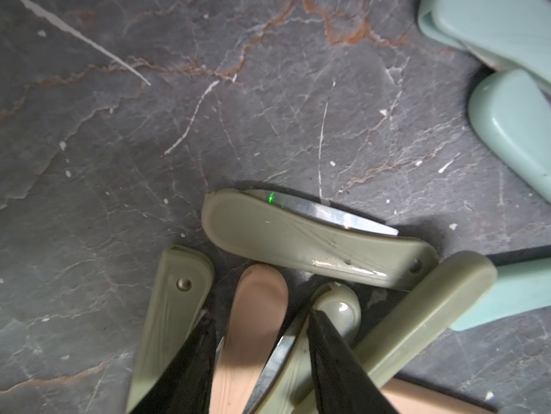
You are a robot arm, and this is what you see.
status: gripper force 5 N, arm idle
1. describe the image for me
A wrist-camera view of black gripper fingers over a pile of olive green and salmon pink folding knives on a grey marbled surface, with some pale teal items at the right.
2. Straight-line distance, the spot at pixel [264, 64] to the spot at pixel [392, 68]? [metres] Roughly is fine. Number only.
0.05
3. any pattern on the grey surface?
Yes, it has thin white and rusty brown veins like marble.
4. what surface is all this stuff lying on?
A dark grey, marble-look surface.
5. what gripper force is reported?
5 N
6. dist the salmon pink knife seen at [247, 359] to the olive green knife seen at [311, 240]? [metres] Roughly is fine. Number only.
0.05
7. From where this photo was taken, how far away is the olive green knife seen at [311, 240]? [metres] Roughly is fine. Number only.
0.09
